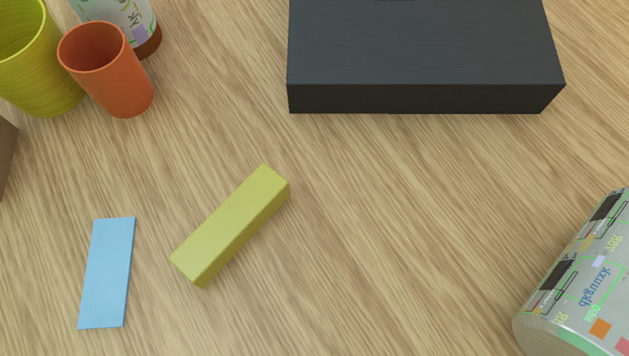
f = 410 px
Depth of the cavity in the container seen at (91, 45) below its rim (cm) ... 5.5 centimetres
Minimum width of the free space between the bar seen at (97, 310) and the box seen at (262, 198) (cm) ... 3.2 centimetres
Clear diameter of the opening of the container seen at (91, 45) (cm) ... 4.2 centimetres
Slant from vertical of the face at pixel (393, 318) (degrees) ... 90 deg
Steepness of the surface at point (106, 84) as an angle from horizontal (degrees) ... 89 deg
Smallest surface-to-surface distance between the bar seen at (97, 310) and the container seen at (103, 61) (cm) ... 8.3 centimetres
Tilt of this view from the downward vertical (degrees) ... 24 deg
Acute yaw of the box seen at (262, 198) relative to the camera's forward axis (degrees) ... 41 deg
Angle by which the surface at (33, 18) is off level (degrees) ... 85 deg
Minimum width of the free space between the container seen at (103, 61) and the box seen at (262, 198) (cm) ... 11.1 centimetres
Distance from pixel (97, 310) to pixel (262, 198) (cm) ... 12.5 centimetres
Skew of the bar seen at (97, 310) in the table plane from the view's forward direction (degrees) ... 3 deg
